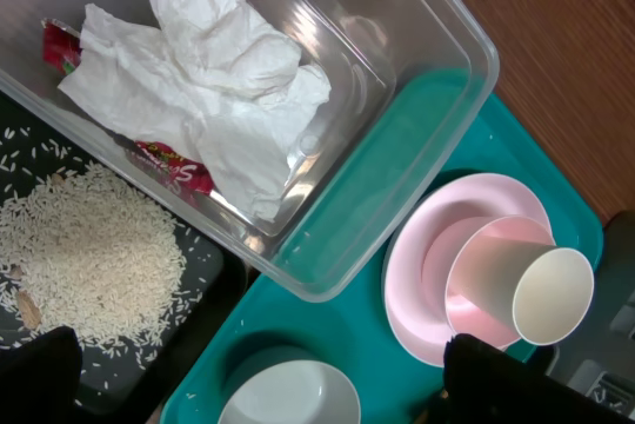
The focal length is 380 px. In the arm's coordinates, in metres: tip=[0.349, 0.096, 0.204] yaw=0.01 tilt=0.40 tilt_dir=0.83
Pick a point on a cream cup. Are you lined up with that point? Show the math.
Cream cup: at (552, 293)
Where the gripper would land: (204, 241)
Gap right in the picture ≈ 0.256 m
Gap up in the picture ≈ -0.056 m
Picture right, in the arm's axes = (cos(yaw), sin(yaw)) = (cos(0.01), sin(0.01)) = (1.000, 0.010)
Picture up, in the arm's axes = (-sin(yaw), cos(yaw)) = (-0.010, 1.000)
Move = gap right × picture right + gap up × picture up = 0.256 × (1.000, 0.010) + (-0.056) × (-0.010, 1.000) = (0.257, -0.053) m
New position = tip + move = (0.349, 0.096) + (0.257, -0.053) = (0.606, 0.043) m
Length of the move = √(0.257² + (-0.053)²) = 0.262 m
Lined up (within 0.02 m)? 0.262 ≥ 0.02, so no
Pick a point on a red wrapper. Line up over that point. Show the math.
Red wrapper: at (169, 161)
Where the gripper would land: (204, 241)
Gap right in the picture ≈ -0.015 m
Gap up in the picture ≈ 0.039 m
Picture right, in the arm's axes = (cos(yaw), sin(yaw)) = (cos(0.01), sin(0.01)) = (1.000, 0.010)
Picture up, in the arm's axes = (-sin(yaw), cos(yaw)) = (-0.010, 1.000)
Move = gap right × picture right + gap up × picture up = -0.015 × (1.000, 0.010) + 0.039 × (-0.010, 1.000) = (-0.015, 0.039) m
New position = tip + move = (0.349, 0.096) + (-0.015, 0.039) = (0.334, 0.135) m
Length of the move = √((-0.015)² + 0.039²) = 0.042 m
Lined up before moving (within 0.02 m)? 0.042 ≥ 0.02, so no
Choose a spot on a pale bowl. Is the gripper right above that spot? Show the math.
Pale bowl: at (472, 292)
Where the gripper would land: (204, 241)
Gap right in the picture ≈ 0.224 m
Gap up in the picture ≈ -0.067 m
Picture right, in the arm's axes = (cos(yaw), sin(yaw)) = (cos(0.01), sin(0.01)) = (1.000, 0.010)
Picture up, in the arm's axes = (-sin(yaw), cos(yaw)) = (-0.010, 1.000)
Move = gap right × picture right + gap up × picture up = 0.224 × (1.000, 0.010) + (-0.067) × (-0.010, 1.000) = (0.225, -0.065) m
New position = tip + move = (0.349, 0.096) + (0.225, -0.065) = (0.574, 0.031) m
Length of the move = √(0.225² + (-0.065)²) = 0.234 m
Lined up (within 0.02 m)? 0.234 ≥ 0.02, so no
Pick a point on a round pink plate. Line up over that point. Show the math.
Round pink plate: at (413, 318)
Where the gripper would land: (204, 241)
Gap right in the picture ≈ 0.206 m
Gap up in the picture ≈ -0.109 m
Picture right, in the arm's axes = (cos(yaw), sin(yaw)) = (cos(0.01), sin(0.01)) = (1.000, 0.010)
Picture up, in the arm's axes = (-sin(yaw), cos(yaw)) = (-0.010, 1.000)
Move = gap right × picture right + gap up × picture up = 0.206 × (1.000, 0.010) + (-0.109) × (-0.010, 1.000) = (0.207, -0.107) m
New position = tip + move = (0.349, 0.096) + (0.207, -0.107) = (0.556, -0.011) m
Length of the move = √(0.207² + (-0.107)²) = 0.233 m
Lined up before moving (within 0.02 m)? 0.233 ≥ 0.02, so no
